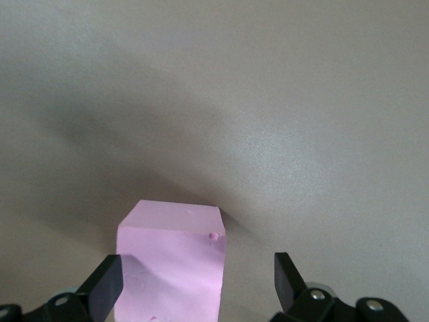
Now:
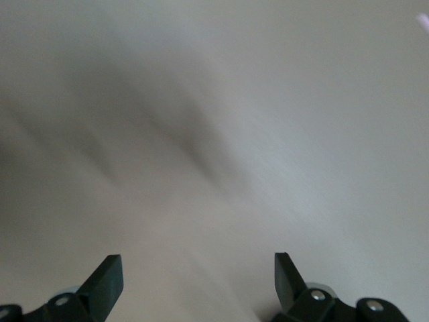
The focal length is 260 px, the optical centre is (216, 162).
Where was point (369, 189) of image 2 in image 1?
[305, 185]
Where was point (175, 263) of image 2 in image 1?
out of view
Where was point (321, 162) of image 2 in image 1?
[232, 174]
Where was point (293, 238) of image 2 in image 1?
[241, 274]
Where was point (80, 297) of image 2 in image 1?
on the gripper
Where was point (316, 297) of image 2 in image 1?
on the gripper
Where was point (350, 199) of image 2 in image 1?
[288, 205]
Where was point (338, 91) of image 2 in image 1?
[216, 87]
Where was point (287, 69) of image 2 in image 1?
[145, 85]
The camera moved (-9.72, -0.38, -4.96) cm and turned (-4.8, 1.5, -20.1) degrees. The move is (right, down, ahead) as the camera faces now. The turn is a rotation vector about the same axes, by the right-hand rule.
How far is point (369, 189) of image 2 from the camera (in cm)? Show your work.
In image 1: (305, 185)
Lens distortion: small
With the camera's turn undone = (305, 185) rotated by (4.8, -1.5, 20.1) degrees = (288, 191)
Parallax in x = 288 - 369 = -81 px
Pixels from centre = 288 - 216 = 72 px
Depth = (focal length · move right - pixels from centre · move ahead) / parallax = (260 · (-9.72) - 72 · (-4.96)) / (-81) = (-2527.2 - (-357.12)) / (-81) = -2170.08 / (-81) = 26.8 cm
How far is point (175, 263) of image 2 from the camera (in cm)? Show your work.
In image 1: out of view, so can't triangulate
Estimated depth ≈ 27.7 cm
